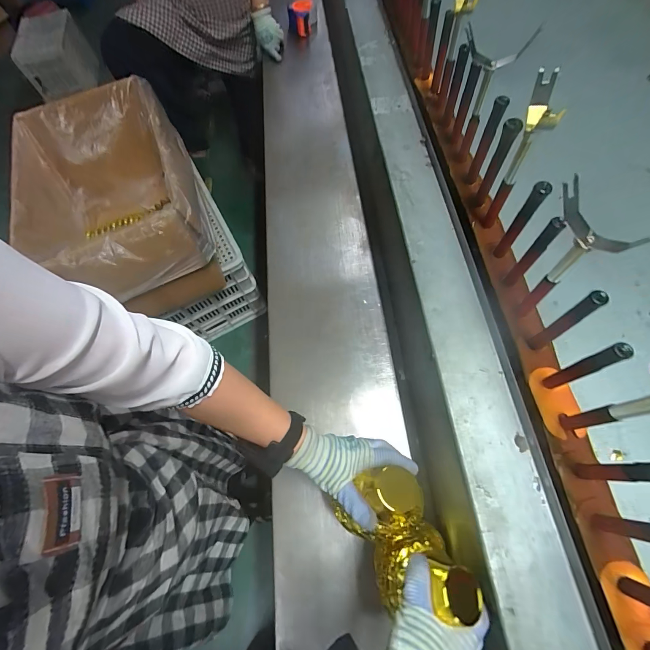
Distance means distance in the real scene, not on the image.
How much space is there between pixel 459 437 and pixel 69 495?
416 millimetres

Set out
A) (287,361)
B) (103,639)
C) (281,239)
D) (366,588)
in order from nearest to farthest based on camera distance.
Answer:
(103,639) < (366,588) < (287,361) < (281,239)

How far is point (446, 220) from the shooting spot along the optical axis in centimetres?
58.0

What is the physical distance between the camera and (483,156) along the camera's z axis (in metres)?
0.56

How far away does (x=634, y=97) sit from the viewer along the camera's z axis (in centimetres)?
74.9

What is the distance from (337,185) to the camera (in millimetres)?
918

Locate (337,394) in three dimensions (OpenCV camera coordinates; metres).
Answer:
(0.023, 0.137, 0.674)

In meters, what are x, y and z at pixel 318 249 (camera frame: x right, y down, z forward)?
(-0.018, -0.189, 0.811)

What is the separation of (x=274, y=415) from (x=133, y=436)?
0.19m

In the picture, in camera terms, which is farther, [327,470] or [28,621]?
[327,470]

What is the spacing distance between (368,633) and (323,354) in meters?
0.43

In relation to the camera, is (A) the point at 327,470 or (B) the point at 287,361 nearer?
(A) the point at 327,470

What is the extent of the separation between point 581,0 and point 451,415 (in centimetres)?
120.3

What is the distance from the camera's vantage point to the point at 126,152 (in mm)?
1132

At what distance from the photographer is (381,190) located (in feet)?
2.49

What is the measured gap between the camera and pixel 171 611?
51.9cm

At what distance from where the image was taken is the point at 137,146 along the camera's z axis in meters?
1.12

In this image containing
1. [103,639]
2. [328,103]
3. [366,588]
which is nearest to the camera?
[103,639]

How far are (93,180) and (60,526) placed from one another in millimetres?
1346

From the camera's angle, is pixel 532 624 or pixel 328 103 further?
pixel 328 103

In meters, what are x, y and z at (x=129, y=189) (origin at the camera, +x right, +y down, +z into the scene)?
(-0.742, -0.518, 1.202)

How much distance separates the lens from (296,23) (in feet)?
4.05

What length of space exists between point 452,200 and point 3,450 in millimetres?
664
